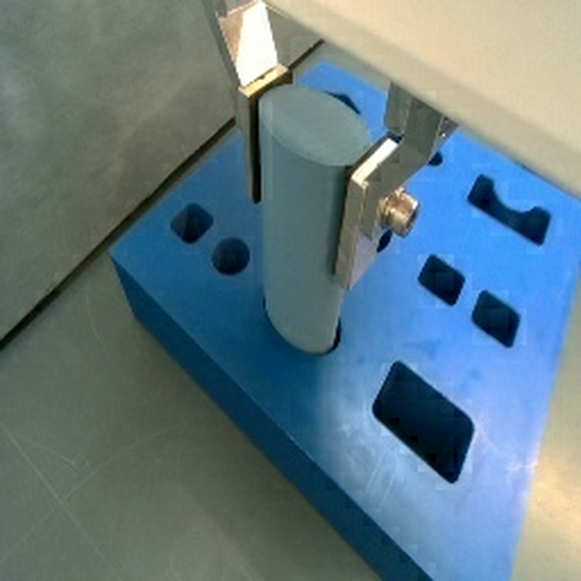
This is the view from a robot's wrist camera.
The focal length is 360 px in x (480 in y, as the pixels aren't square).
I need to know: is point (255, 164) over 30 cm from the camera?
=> Nope.
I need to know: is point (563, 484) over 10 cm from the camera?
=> Yep.
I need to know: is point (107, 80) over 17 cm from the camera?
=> Yep.
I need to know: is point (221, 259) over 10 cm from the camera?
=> Yep.
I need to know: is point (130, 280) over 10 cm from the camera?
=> Yep.
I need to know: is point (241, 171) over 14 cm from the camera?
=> Yep.
